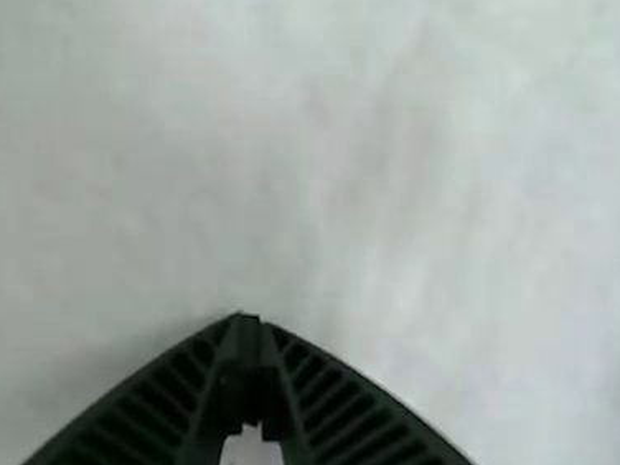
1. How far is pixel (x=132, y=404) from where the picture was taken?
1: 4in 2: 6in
1
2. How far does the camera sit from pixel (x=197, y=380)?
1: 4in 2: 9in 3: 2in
1
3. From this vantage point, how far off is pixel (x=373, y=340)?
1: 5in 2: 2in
1
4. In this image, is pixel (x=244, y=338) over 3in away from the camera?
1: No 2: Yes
2
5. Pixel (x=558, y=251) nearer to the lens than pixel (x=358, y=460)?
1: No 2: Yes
1
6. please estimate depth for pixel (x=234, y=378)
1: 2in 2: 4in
2
